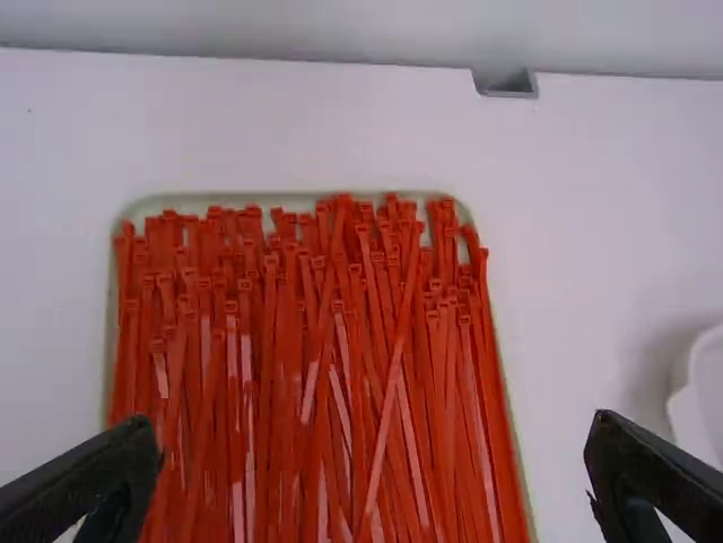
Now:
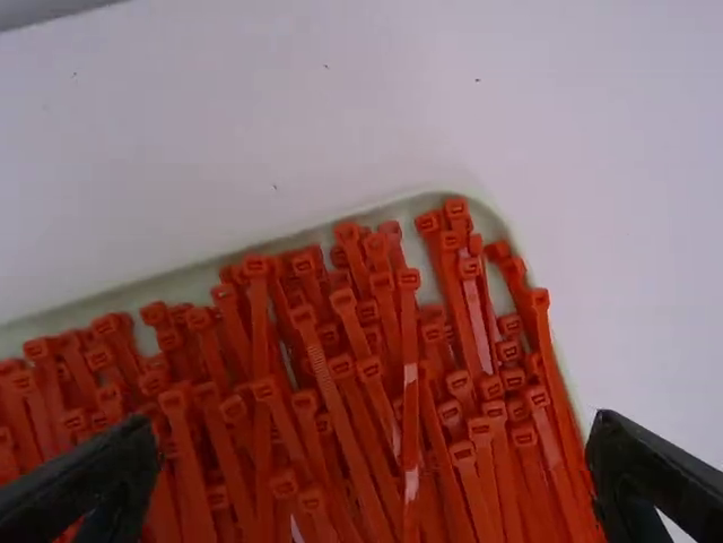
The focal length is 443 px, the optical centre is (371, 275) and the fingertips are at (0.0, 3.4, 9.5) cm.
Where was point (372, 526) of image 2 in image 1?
[377, 344]
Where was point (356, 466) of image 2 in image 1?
[375, 311]
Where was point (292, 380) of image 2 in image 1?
[350, 257]
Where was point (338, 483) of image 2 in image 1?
[364, 317]
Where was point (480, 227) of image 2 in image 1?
[459, 215]
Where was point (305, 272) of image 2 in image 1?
[366, 210]
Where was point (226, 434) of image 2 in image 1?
[310, 276]
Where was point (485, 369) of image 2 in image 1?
[450, 281]
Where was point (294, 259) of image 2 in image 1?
[361, 203]
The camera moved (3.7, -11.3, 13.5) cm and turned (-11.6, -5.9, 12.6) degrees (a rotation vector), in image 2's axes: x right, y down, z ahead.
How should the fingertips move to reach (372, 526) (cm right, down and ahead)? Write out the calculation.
Same point in image 1: (377, 344)
Lens distortion: small
Corrected for the turn = (377, 344) rotated by (11.6, 5.9, -12.6) degrees = (427, 247)
Shift in y = 247 - 526 = -279 px
Pixels from centre = 247 - 275 = -28 px
Depth = (focal length * move down - pixels from centre * move ahead) / shift = (443 * (-11.3) - (-28) * 13.5) / (-279) = (-5005.9 - (-378)) / (-279) = -4627.9 / (-279) = 16.6 cm
Right of the camera = (x - centre x) * depth / focal length = (372 - 371) * 16.6 / 443 = 0.0 cm
Down from the camera = (y - centre y) * depth / focal length = (526 - 275) * 16.6 / 443 = 9.4 cm
From the fingertips = (right, down, depth) - fingertips = (0.0, 9.4, 16.6) - (0.0, 3.4, 9.5) = (0.0, 6.0, 7.1) cm
Would the fingertips close on that exact spot? no
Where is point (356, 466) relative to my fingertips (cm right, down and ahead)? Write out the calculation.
Same point in image 1: (375, 311)
Lens distortion: small
Corrected for the turn = (375, 311) rotated by (11.6, 5.9, -12.6) degrees = (419, 215)
Shift in y = 215 - 466 = -251 px
Pixels from centre = 215 - 275 = -60 px
Depth = (focal length * move down - pixels from centre * move ahead) / shift = (443 * (-11.3) - (-60) * 13.5) / (-251) = (-5005.9 - (-810)) / (-251) = -4195.9 / (-251) = 16.7 cm
Right of the camera = (x - centre x) * depth / focal length = (356 - 371) * 16.7 / 443 = -0.6 cm
Down from the camera = (y - centre y) * depth / focal length = (466 - 275) * 16.7 / 443 = 7.2 cm
From the fingertips = (right, down, depth) - fingertips = (-0.6, 7.2, 16.7) - (0.0, 3.4, 9.5) = (-0.6, 3.8, 7.2) cm
Would the fingertips close on that exact spot? no
